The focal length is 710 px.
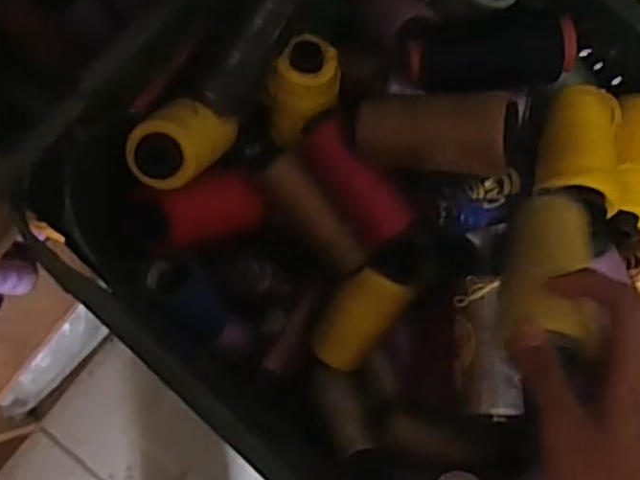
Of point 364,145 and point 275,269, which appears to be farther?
point 275,269

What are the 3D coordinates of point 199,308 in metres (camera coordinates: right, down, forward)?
(-0.099, 0.057, 0.604)

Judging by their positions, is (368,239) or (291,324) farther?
(291,324)

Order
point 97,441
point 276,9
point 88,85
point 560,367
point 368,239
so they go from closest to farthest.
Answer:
point 560,367 < point 88,85 < point 276,9 < point 368,239 < point 97,441

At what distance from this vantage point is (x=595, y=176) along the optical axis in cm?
46.2

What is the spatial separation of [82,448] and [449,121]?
970mm

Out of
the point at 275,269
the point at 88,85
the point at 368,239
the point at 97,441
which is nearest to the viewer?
the point at 88,85

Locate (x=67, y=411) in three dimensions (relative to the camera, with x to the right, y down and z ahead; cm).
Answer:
(-40.8, 27.8, 120.0)

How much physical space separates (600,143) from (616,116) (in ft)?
0.084

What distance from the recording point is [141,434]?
1.200 m

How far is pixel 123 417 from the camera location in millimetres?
1199

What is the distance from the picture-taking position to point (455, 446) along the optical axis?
0.543m

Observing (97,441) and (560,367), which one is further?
(97,441)

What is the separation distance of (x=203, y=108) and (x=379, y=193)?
14.1cm

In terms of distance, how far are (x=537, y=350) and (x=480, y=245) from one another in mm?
210

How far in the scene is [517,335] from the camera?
35.7cm

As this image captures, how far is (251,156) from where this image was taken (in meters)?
0.596

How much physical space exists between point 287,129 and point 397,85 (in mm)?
101

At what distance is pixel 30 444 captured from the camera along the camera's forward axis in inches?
46.92

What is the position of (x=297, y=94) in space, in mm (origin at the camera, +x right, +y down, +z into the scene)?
(-17, -109, 531)

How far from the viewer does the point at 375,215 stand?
53.5cm

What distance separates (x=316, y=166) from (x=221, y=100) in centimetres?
8.4

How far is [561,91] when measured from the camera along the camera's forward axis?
1.661ft
